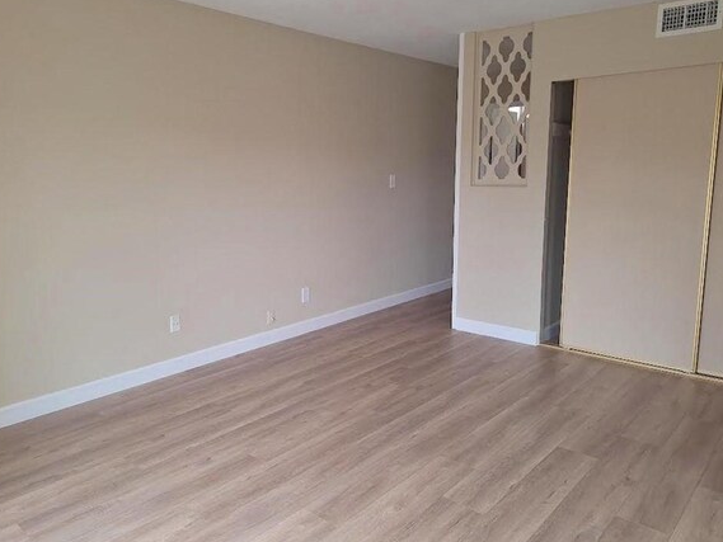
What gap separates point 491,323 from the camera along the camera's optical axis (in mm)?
4877

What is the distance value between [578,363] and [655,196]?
1.28 m

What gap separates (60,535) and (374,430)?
1.54 metres

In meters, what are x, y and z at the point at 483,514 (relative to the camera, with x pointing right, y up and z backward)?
(0.50, -0.99, -2.39)

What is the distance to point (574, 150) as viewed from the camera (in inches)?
169

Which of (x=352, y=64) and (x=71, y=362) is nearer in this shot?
(x=71, y=362)

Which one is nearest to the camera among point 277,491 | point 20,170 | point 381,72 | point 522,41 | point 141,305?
point 277,491

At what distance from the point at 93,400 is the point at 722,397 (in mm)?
3832

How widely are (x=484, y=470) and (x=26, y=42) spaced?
3.18 meters

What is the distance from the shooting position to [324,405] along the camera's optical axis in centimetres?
345

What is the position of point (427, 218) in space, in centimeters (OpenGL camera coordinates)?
(71, 56, -618)

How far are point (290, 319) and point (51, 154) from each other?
224 centimetres

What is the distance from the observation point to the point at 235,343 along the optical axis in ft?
14.2

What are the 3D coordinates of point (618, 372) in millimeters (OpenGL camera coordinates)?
(1768, -699, -4037)

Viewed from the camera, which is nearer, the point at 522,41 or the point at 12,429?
the point at 12,429

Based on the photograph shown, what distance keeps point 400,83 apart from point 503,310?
2427mm

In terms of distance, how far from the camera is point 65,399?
3354 millimetres

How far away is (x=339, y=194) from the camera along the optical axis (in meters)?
5.08

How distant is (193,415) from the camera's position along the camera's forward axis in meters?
3.29

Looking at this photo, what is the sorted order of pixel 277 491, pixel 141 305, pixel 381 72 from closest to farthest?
pixel 277 491, pixel 141 305, pixel 381 72

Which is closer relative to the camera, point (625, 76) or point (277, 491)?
point (277, 491)

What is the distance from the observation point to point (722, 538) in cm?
226

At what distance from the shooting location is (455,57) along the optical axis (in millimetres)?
5654
